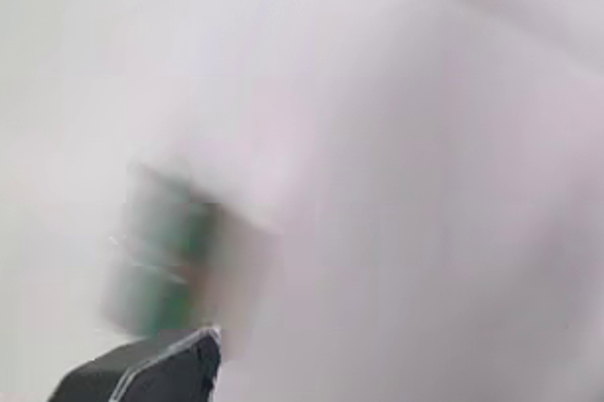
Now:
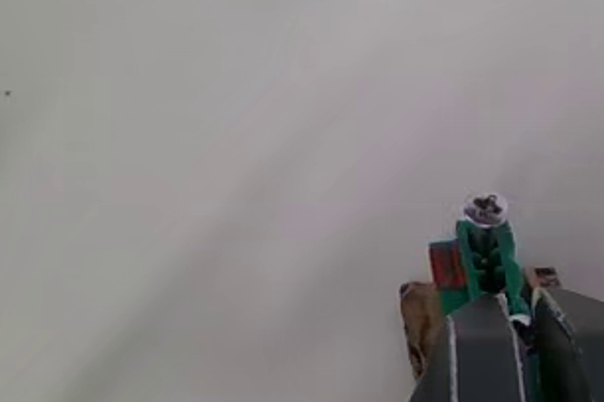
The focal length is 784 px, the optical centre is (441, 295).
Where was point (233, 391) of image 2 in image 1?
[120, 296]
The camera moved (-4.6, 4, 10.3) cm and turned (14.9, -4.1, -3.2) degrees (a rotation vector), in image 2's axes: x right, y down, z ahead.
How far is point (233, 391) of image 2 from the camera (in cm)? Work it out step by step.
Same point in image 1: (120, 296)
Lens distortion: small
With the camera's turn undone = (120, 296) rotated by (-14.9, 4.1, 3.2) degrees = (170, 485)
Parallax in y = 485 - 391 = 94 px
Pixels from centre = 485 - 295 = 190 px
Depth = (focal length * move down - pixels from centre * move ahead) / parallax = (784 * 4 - 190 * 10.3) / 94 = (3136 - 1957) / 94 = 1179 / 94 = 12.5 cm
